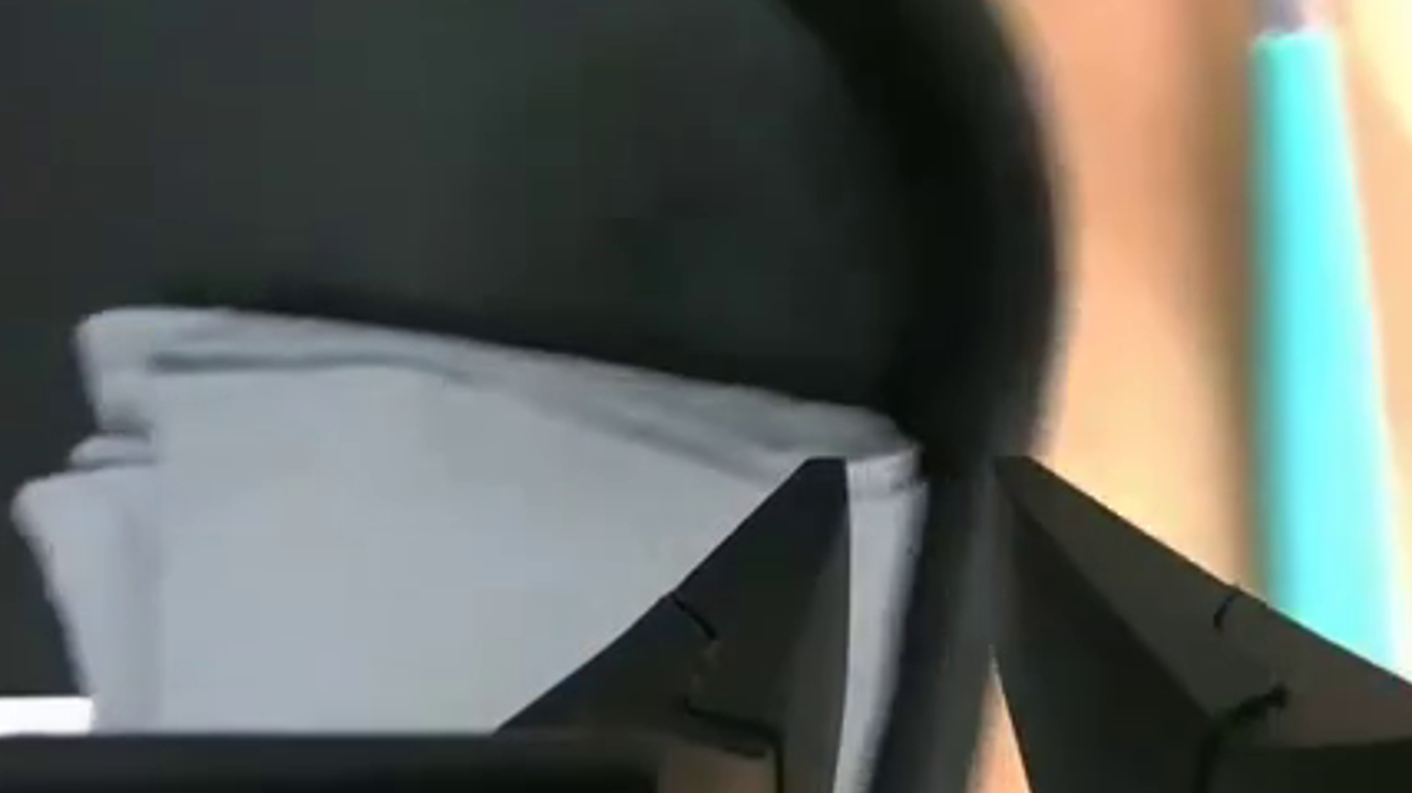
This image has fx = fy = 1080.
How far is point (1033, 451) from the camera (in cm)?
16.1
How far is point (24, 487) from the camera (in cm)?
17.9
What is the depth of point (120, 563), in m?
0.172
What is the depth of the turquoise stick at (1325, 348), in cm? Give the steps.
True span: about 1.8 cm
Edge pixels: (1259, 354), (1378, 345)
Span in the image = sqrt((1378 - 1259)^2 + (354 - 345)^2) = 119 px
Depth = focal length * true span / span in the image = 1080 * 1.8 / 119 = 16.3 cm
